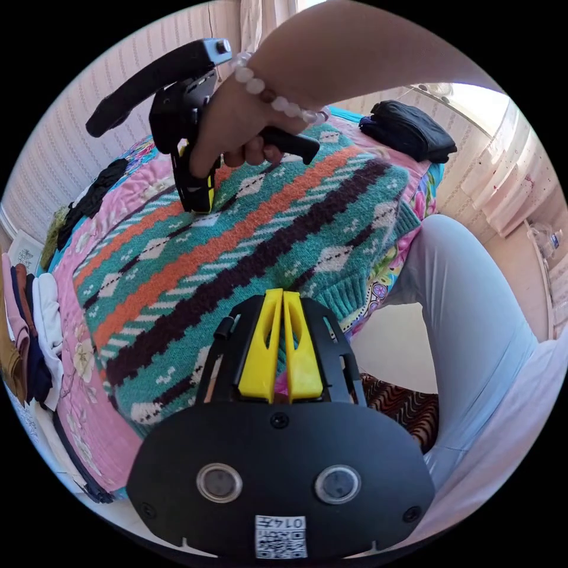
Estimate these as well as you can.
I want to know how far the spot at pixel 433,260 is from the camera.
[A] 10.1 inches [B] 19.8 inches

A

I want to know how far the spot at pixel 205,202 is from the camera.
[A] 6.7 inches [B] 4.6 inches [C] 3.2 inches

A

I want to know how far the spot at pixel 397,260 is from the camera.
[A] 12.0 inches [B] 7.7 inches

A

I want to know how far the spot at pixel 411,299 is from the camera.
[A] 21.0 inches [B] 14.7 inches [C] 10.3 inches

B

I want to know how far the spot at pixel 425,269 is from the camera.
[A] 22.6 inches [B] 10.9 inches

B

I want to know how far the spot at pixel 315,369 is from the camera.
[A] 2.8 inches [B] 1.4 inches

A

